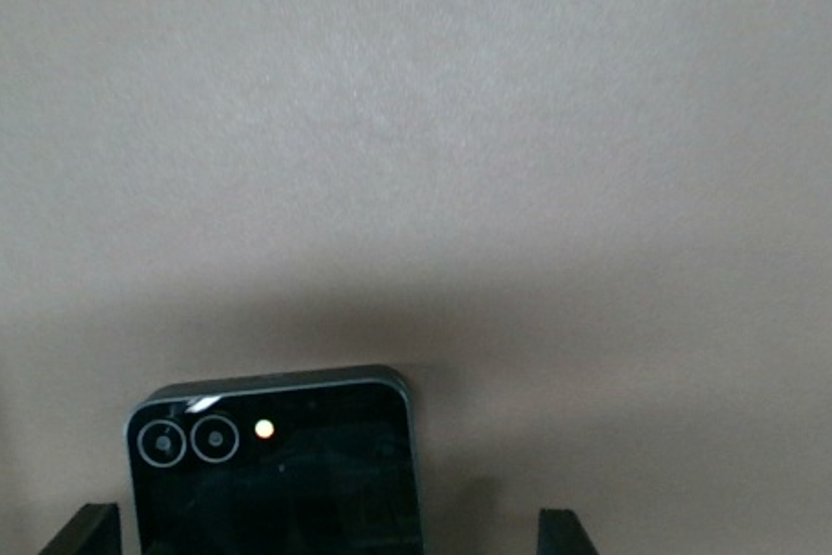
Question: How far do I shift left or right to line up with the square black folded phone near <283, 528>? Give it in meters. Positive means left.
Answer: 0.012

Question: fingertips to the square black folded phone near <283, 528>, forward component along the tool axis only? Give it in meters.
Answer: 0.005

